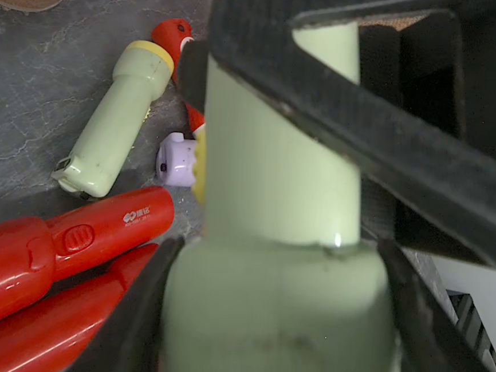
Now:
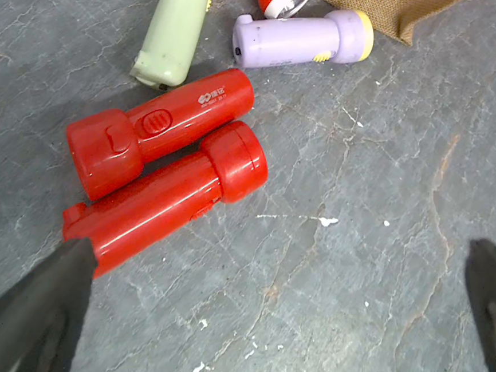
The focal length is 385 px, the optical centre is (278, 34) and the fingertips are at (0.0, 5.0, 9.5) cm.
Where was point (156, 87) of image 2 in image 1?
[76, 194]
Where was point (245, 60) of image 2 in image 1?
[169, 178]
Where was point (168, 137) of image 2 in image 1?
[85, 255]
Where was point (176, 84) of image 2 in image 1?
[100, 196]
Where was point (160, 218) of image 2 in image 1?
[56, 351]
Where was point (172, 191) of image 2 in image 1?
[76, 319]
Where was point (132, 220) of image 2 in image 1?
[26, 352]
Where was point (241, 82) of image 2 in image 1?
[163, 201]
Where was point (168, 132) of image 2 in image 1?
[86, 250]
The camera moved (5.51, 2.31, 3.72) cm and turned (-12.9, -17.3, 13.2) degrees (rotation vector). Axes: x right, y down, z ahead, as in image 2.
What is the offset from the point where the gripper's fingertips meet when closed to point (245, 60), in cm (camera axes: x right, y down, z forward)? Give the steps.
Match in image 1: (169, 178)
Lens distortion: small
Corrected for the turn = (169, 178) rotated by (12.9, 17.3, -13.2) degrees = (313, 89)
Parallax in x = 313 - 245 = 68 px
Pixels from centre = 313 - 278 = 35 px
Depth = (focal length × move right - pixels from centre × move ahead) / parallax = (385 × 5.51 - 35 × 3.72) / 68 = (2121.35 - 130.2) / 68 = 1991.15 / 68 = 29.3 cm
Right of the camera = (x - centre x) × depth / focal length = (245 - 278) × 29.3 / 385 = -2.5 cm
Down from the camera = (y - centre y) × depth / focal length = (60 - 34) × 29.3 / 385 = 2.0 cm
Offset = (right, down, depth) - fingertips = (-2.5, 2.0, 29.3) - (0.0, 5.0, 9.5) = (-2.5, -3.0, 19.8) cm
Would closing now pinch that exact spot? no
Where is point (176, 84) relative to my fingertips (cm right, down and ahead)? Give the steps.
Match in image 1: (100, 196)
Lens distortion: small
Corrected for the turn = (100, 196) rotated by (12.9, 17.3, -13.2) degrees = (260, 112)
Parallax in x = 260 - 176 = 84 px
Pixels from centre = 260 - 278 = -18 px
Depth = (focal length × move right - pixels from centre × move ahead) / parallax = (385 × 5.51 - (-18) × 3.72) / 84 = (2121.35 - (-66.96)) / 84 = 2188.31 / 84 = 26.1 cm
Right of the camera ≈ -6.9 cm
Down from the camera ≈ 3.2 cm
Offset = (right, down, depth) - fingertips = (-6.9, 3.2, 26.1) - (0.0, 5.0, 9.5) = (-6.9, -1.8, 16.6) cm
Would closing now pinch that exact spot? no
